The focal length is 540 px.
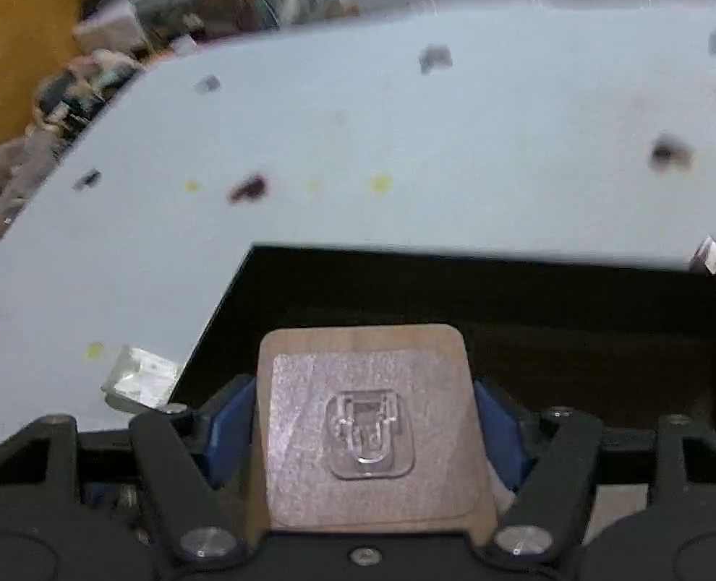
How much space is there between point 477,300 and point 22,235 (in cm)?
45.9

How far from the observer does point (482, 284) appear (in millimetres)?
200

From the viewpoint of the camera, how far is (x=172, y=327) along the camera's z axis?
317 mm

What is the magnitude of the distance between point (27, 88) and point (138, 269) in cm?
98.8

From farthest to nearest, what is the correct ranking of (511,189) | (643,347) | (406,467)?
(511,189) → (643,347) → (406,467)

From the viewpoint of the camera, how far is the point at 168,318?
1.059 feet

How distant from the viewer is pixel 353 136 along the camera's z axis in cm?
38.6

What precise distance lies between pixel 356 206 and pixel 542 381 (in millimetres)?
175

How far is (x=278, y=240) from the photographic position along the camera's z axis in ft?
1.116

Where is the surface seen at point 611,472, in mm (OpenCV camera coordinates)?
(44, 32, 82)

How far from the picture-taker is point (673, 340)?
0.190 m

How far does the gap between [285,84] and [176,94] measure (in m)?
0.150

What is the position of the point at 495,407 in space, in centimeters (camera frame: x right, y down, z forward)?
(2.8, 2.5, 10.8)

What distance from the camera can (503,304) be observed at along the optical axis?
0.678 ft

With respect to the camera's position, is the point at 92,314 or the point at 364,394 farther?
the point at 92,314

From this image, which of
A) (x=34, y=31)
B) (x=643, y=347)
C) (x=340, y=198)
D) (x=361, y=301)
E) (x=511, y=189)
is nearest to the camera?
(x=643, y=347)

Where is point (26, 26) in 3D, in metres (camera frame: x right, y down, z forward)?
(-0.783, -0.599, 0.968)

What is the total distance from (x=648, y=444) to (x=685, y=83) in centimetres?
35.2

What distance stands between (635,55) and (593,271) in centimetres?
28.9

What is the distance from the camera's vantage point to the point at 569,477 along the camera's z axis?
70 millimetres

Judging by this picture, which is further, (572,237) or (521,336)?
(572,237)

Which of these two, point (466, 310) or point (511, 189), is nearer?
point (466, 310)

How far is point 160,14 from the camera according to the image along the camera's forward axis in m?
1.026
